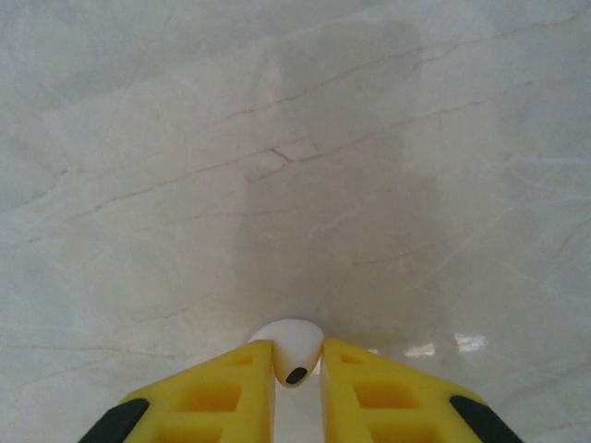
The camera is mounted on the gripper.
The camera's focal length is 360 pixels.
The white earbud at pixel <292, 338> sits 4 inches from the camera.
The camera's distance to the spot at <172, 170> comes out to 3 inches.
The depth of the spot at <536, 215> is 3 inches.
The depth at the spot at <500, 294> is 3 inches.
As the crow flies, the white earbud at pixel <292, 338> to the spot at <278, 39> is 3 inches.
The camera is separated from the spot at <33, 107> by 3 inches.
